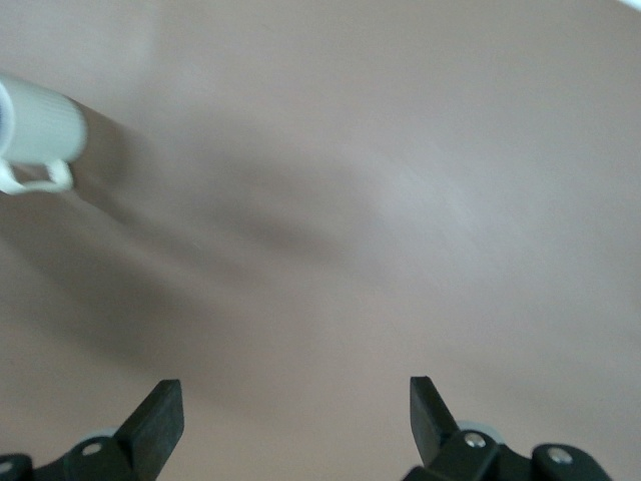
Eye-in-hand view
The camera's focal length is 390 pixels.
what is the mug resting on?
a plain beige surface
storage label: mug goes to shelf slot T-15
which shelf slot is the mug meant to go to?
it's meant to go to shelf slot T-15.
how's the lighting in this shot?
soft glare with blurry shadows
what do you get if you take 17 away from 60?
60 minus 17 is 43.
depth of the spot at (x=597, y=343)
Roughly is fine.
41 centimetres.
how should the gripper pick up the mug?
grip it gently by the handle or around the body so it doesn't slip or roll.
